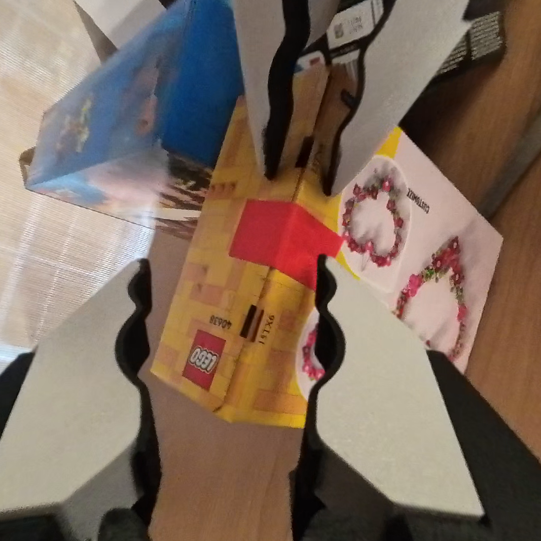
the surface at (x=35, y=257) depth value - 527 mm
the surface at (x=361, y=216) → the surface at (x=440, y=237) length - 72 mm
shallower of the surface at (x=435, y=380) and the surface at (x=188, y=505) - the surface at (x=435, y=380)
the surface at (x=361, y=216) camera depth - 180 mm
